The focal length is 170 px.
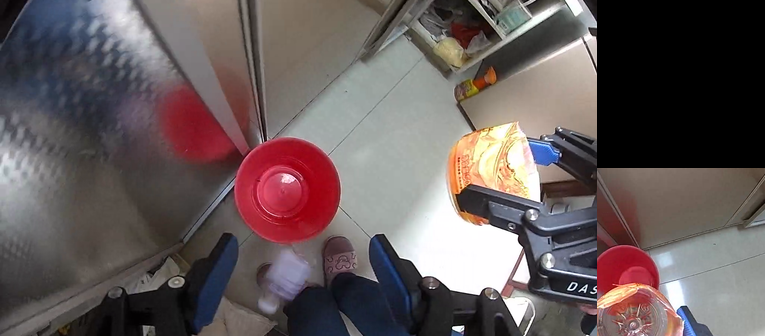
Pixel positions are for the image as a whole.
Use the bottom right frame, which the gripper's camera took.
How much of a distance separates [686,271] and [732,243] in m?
0.26

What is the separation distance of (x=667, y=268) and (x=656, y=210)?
1.135 feet

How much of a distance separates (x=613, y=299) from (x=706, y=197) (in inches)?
14.51

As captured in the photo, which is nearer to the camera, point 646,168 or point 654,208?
point 646,168

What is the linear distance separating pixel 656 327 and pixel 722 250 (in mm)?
665

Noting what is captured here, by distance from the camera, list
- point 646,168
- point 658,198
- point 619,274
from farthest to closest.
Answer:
point 619,274 → point 658,198 → point 646,168

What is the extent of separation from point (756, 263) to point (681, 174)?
2.036ft

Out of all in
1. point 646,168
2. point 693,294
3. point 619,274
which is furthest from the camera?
point 693,294

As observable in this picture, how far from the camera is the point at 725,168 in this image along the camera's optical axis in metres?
0.29

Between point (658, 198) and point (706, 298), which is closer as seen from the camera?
point (658, 198)

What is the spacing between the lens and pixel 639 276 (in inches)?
22.54

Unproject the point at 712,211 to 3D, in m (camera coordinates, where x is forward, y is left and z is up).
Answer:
(0.512, -0.107, 0.127)

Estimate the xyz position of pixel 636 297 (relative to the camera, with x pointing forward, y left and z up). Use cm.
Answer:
(10.7, 3.0, -3.1)

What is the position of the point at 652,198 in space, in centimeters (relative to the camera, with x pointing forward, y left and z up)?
(32.5, 5.5, 11.1)

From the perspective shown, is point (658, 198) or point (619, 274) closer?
point (658, 198)

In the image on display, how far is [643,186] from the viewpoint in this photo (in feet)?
0.89

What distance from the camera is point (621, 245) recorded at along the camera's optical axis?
48.2cm

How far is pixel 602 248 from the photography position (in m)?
0.48

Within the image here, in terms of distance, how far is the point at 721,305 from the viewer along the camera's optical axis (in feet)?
2.22

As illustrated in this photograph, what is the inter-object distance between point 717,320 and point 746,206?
469mm

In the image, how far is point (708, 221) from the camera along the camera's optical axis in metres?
0.59

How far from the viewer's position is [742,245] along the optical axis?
0.75 metres

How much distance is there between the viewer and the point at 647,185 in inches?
10.78
